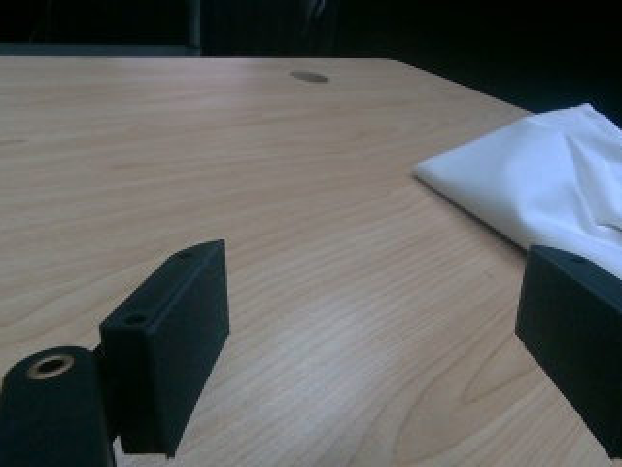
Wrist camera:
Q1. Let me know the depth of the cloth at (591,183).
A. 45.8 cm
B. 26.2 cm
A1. B.

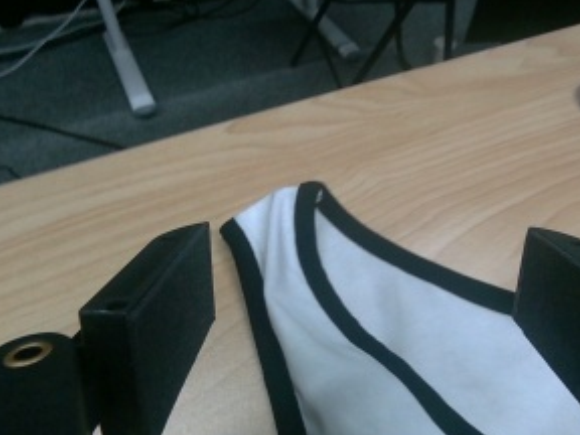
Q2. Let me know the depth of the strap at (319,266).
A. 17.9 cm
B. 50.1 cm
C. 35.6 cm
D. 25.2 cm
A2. A.

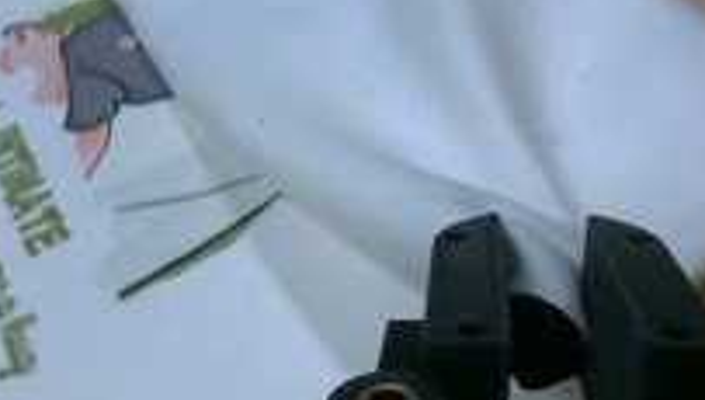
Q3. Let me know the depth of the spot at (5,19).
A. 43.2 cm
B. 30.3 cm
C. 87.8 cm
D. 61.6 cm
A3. B.

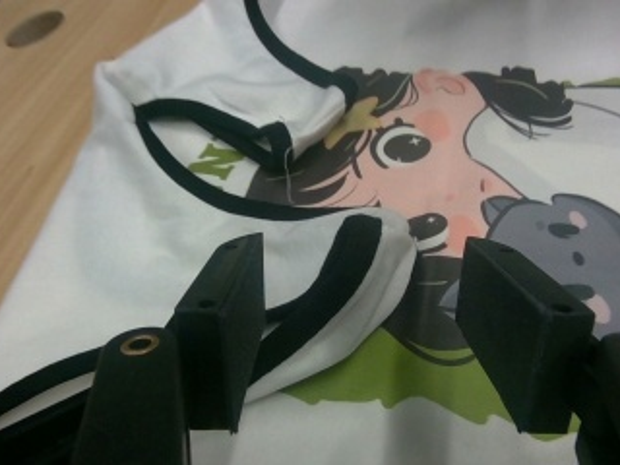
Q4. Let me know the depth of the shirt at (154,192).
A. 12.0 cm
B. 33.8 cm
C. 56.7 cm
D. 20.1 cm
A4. D.

